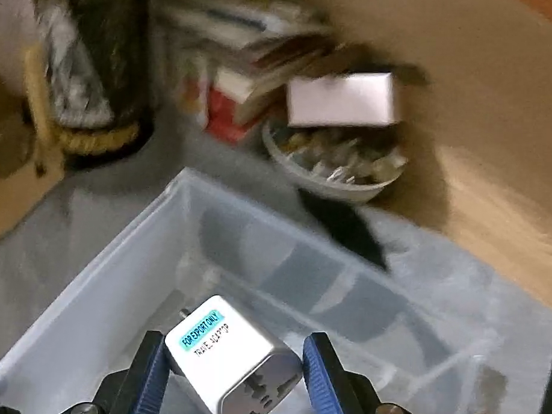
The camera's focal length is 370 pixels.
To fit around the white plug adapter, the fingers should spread 2.6 cm.
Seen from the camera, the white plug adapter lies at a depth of 9.6 cm.
